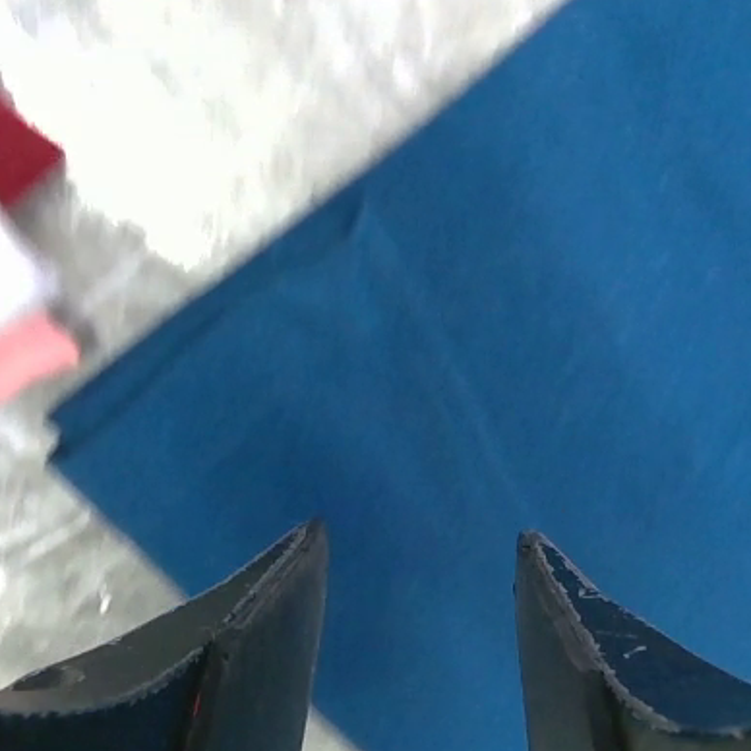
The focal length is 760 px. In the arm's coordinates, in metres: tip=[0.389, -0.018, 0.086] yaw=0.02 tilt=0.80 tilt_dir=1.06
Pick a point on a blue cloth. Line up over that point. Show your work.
Blue cloth: at (674, 310)
Spot straight below the gripper: (311, 468)
Error right in the picture ≈ 0.123 m
Error up in the picture ≈ 0.044 m
Picture right, in the arm's axes = (cos(yaw), sin(yaw)) = (cos(0.02), sin(0.02)) = (1.000, 0.020)
Picture up, in the arm's axes = (-sin(yaw), cos(yaw)) = (-0.020, 1.000)
Move = error right · picture right + error up · picture up = 0.123 · (1.000, 0.020) + 0.044 · (-0.020, 1.000) = (0.122, 0.046) m
New position = tip + move = (0.389, -0.018) + (0.122, 0.046) = (0.511, 0.028) m
Distance to move = √(0.122² + 0.046²) = 0.130 m
Lined up to begin with (within 0.02 m)? 0.130 ≥ 0.02, so no
